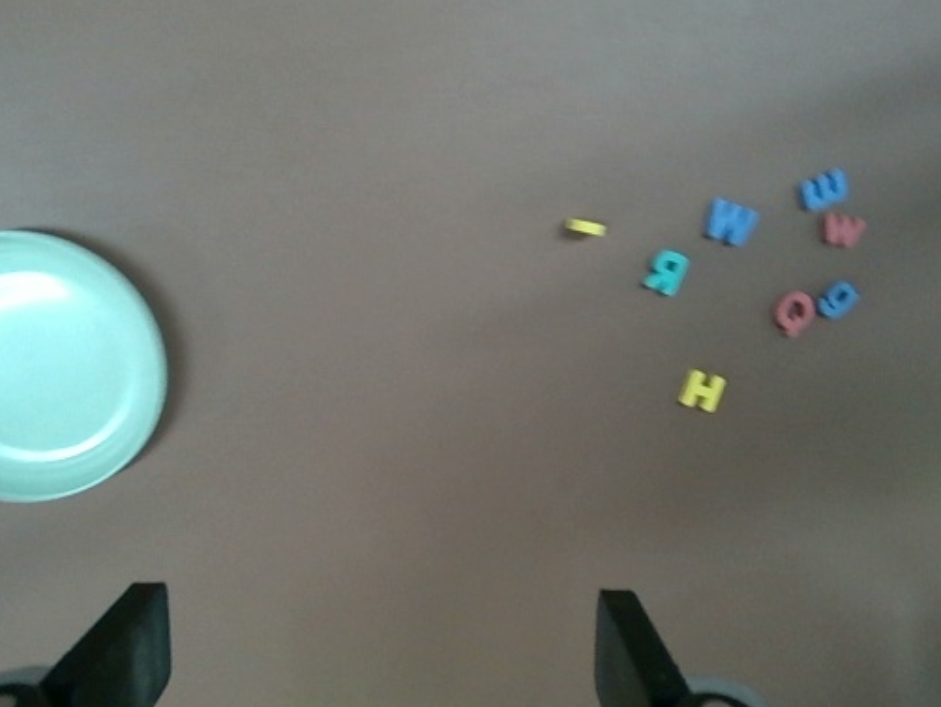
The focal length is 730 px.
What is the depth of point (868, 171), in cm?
61.2
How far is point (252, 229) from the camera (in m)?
0.545
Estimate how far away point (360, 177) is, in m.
0.549
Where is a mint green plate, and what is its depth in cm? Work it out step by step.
Pixel: (14, 353)
Opposite edges: (14, 231), (14, 501)
Size in pixels = 501 − 231 = 270 px
True size ≈ 20.0 cm
Distance from the camera = focal length × true size ÷ size in pixels = 730 × 20.0 ÷ 270 = 54.1 cm
